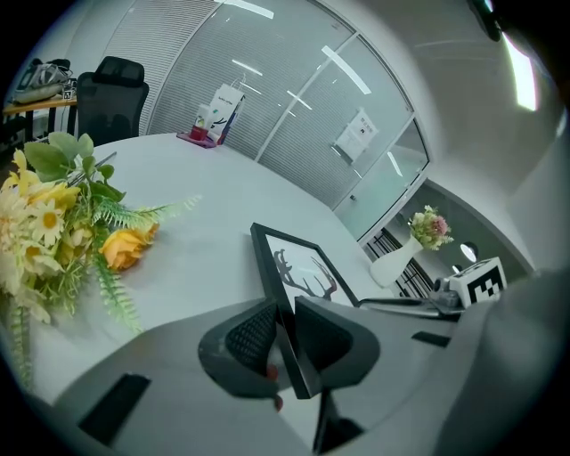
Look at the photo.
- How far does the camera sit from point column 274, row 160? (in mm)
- About 1172 mm.
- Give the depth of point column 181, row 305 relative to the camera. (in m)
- About 0.090 m.
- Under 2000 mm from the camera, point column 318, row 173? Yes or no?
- Yes.
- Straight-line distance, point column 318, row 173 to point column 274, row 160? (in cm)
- About 46.5 cm.
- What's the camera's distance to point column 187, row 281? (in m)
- About 0.109 m.
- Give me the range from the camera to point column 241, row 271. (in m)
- About 0.158 m.
